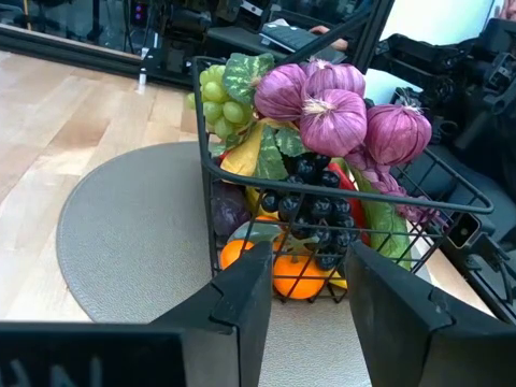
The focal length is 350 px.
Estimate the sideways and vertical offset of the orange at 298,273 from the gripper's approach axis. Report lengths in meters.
Right: 0.005 m, down: 0.104 m.
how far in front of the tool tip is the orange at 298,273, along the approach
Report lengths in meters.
0.156 m.
